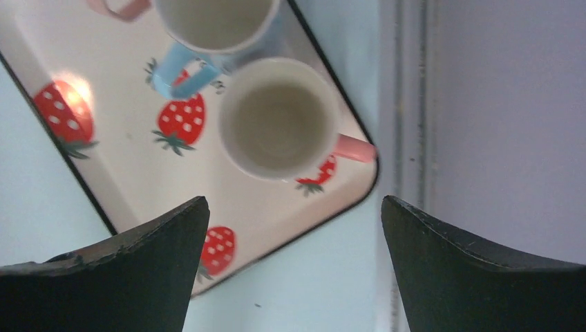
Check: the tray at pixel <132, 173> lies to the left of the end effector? Yep.
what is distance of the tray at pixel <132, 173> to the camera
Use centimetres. 29.8 cm.
